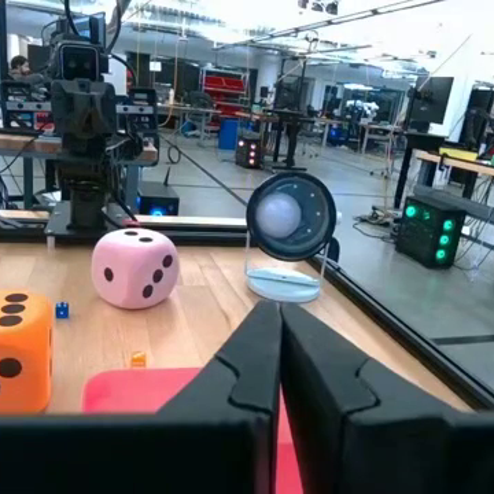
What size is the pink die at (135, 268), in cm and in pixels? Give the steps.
Physical span ≈ 10.2 cm
Edges: (92, 268), (177, 268)
Apparent span = 177 - 92 = 85 px
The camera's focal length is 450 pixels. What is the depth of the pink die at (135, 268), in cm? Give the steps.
Depth = focal length · physical span / apparent span = 450 · 10.2 / 85 = 54.0 cm
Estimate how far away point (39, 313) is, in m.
0.341
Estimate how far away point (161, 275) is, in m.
0.542
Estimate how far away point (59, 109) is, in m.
0.523
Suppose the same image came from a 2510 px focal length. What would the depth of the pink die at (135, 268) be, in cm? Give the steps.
Depth = focal length · physical span / apparent span = 2510 · 10.2 / 85 = 301.2 cm
